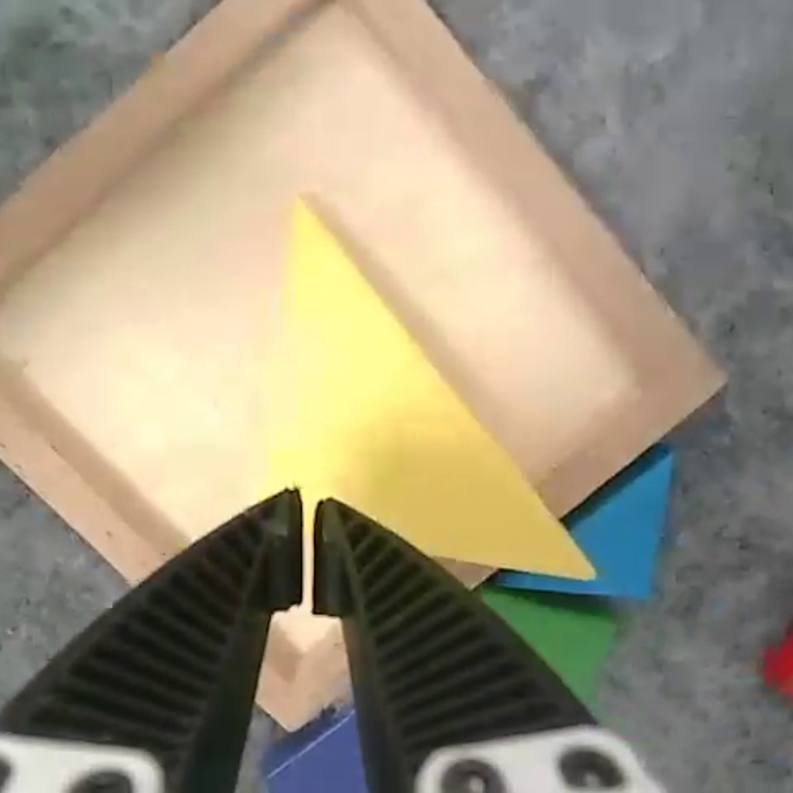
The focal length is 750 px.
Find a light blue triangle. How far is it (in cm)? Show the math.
Position in the image: (620, 524)
Edge pixels: (578, 509), (650, 593)
Apparent size = √((650 - 578)² + (593 - 509)²) = 111 px
Actual size ≈ 2.4 cm
Depth = focal length × actual size / apparent size = 750 × 2.4 / 111 = 16.2 cm
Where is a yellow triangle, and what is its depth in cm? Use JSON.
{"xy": [370, 430], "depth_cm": 15.8}
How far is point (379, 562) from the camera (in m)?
0.109
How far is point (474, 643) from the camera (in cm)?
9.4
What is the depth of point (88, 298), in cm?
15.3
